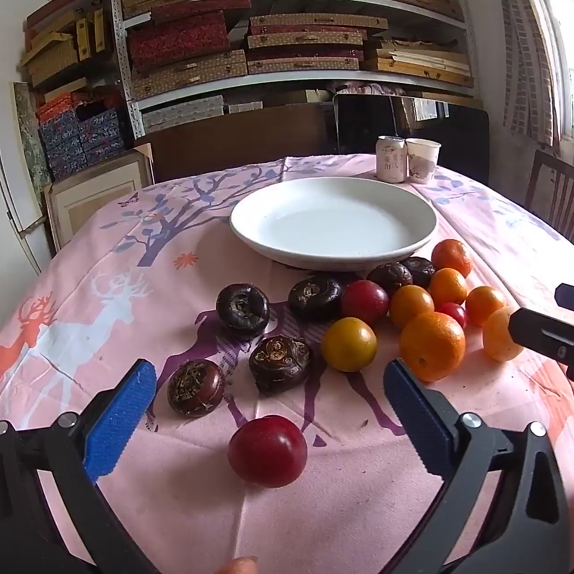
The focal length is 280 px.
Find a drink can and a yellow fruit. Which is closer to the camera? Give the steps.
Drink can: at (390, 158), depth ≈ 45.7 cm
Yellow fruit: at (349, 344), depth ≈ 16.7 cm
Depths: 16.7 < 45.7
Closer: yellow fruit
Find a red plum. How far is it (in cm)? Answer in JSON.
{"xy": [267, 451], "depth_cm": 10.8}
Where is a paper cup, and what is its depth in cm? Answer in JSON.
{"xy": [422, 160], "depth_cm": 43.7}
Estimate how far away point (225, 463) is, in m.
0.137
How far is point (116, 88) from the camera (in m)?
1.093
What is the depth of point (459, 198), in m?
0.389
